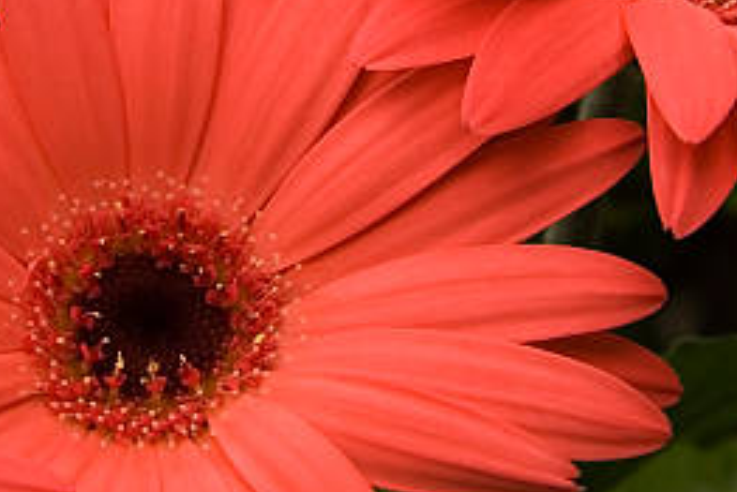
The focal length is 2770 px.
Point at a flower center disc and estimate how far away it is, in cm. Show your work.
Location: (150, 316)
Endpoints: (32, 350), (279, 276)
Size in pixels = √((279 − 32)² + (350 − 276)²) = 258 px
Real size ≈ 2.4 cm
Depth = focal length × real size ÷ size in pixels = 2770 × 2.4 ÷ 258 = 25.8 cm
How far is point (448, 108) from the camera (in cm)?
23.7
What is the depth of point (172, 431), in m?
0.24
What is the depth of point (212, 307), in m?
0.26
